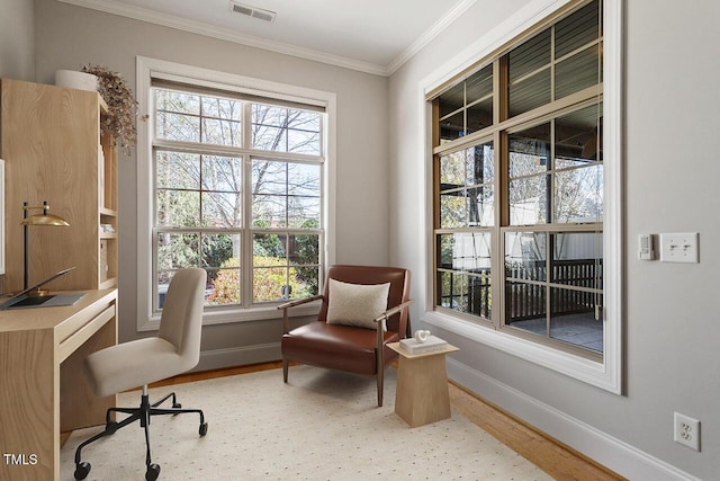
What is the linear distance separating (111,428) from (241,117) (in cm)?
259

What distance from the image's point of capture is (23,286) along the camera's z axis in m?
2.03

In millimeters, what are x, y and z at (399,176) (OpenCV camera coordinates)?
(407, -654, 3633)

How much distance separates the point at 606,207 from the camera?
1.78 metres

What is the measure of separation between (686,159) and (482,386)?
1.83 meters

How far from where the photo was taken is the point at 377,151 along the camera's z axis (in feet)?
12.5

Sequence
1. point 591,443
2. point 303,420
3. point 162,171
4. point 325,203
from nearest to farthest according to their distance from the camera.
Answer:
point 591,443 → point 303,420 → point 162,171 → point 325,203

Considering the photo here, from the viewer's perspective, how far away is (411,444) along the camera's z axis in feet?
6.52

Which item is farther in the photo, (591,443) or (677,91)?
(591,443)

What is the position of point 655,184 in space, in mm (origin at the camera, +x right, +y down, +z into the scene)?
(1322, -252, 1596)

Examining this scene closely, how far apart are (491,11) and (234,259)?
9.31 feet

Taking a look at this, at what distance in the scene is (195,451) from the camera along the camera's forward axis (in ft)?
6.29

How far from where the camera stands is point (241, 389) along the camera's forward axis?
2.71 meters

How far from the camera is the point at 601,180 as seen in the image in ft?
6.19

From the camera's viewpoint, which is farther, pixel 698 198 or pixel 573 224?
pixel 573 224

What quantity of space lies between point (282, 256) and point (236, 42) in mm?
1978

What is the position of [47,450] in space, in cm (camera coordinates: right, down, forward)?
(-109, 73, 124)

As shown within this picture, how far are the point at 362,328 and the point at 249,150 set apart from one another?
193 cm

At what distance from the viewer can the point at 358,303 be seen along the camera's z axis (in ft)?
9.39

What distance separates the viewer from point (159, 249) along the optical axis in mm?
3059

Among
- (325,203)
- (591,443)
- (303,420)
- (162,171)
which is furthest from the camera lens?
(325,203)

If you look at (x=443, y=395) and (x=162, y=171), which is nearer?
(x=443, y=395)

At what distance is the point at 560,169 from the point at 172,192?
2990mm
